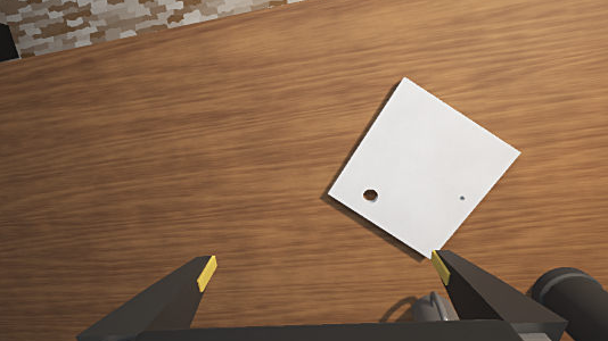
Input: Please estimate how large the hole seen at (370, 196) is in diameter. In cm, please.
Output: 2.3 centimeters
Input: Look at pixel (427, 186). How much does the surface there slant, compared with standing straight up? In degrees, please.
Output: 90 deg
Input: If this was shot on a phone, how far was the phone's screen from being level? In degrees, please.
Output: 15 deg
